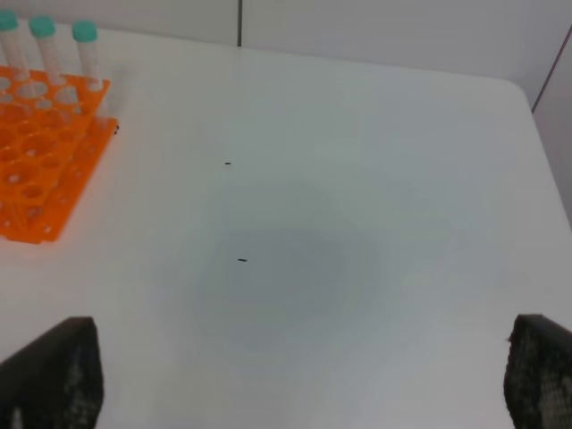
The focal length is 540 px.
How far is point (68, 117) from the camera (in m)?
0.500
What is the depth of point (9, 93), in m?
0.506
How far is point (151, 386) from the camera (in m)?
0.391
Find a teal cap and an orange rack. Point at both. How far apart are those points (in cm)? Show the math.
Teal cap: at (84, 30), depth: about 48.5 cm
Orange rack: at (54, 138), depth: about 47.9 cm
Offset across the image: about 9.9 cm
Depth offset = 48.5 - 47.9 = 0.6 cm
Straight-line distance = sqrt(offset across the image^2 + depth offset^2) = sqrt(9.9^2 + 0.6^2) = 9.9 cm
